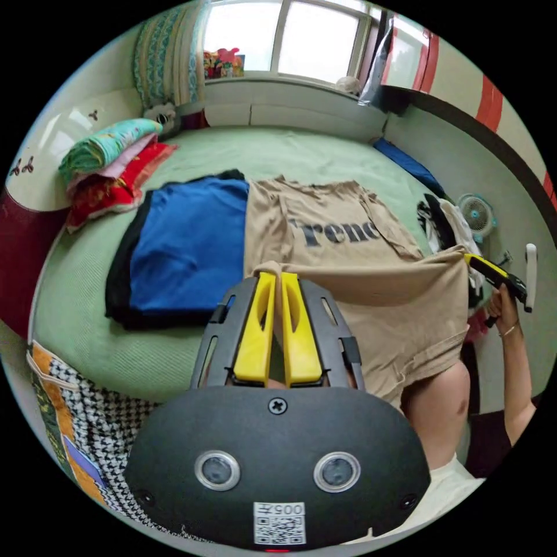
Looking through the camera, the spot at pixel 256,188 is about 386mm away.
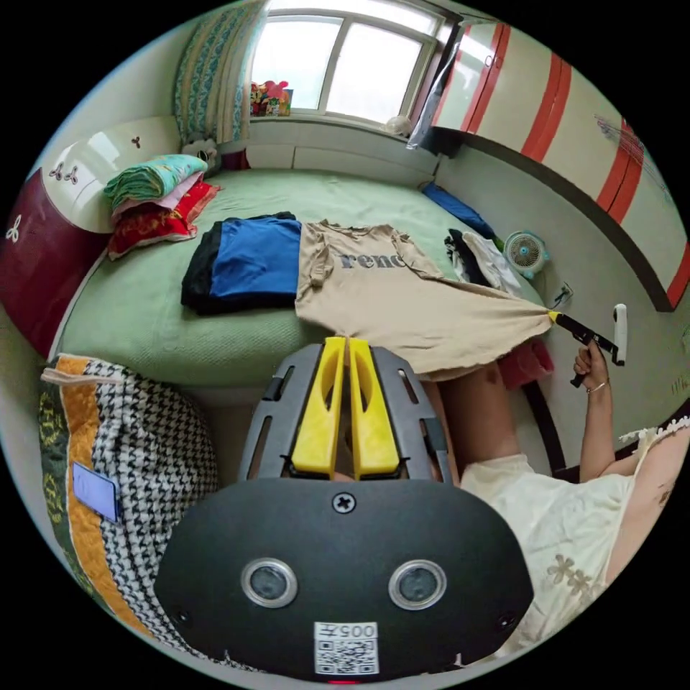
Looking through the camera, the spot at pixel 332,282 is about 579mm away.
